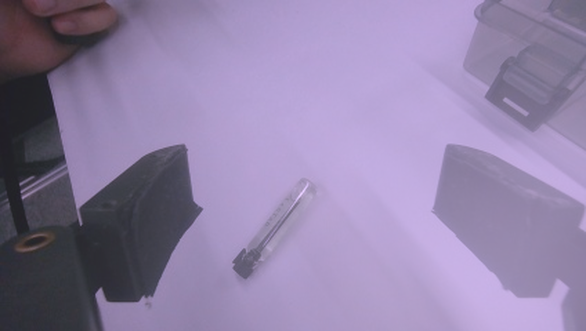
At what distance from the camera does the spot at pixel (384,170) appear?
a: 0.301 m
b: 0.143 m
b: 0.143 m
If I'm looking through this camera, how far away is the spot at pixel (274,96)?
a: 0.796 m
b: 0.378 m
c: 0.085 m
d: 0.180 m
d: 0.180 m
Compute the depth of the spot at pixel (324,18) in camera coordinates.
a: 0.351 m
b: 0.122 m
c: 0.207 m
c: 0.207 m
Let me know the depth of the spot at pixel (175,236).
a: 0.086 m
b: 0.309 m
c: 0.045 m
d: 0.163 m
a: 0.086 m
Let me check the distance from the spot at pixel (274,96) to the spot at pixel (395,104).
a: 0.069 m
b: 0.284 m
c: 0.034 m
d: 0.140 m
a: 0.069 m
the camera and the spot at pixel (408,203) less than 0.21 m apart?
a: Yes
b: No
a: Yes
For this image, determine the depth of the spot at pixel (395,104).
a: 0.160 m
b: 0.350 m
a: 0.160 m
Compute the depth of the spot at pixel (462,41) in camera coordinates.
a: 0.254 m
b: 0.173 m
b: 0.173 m
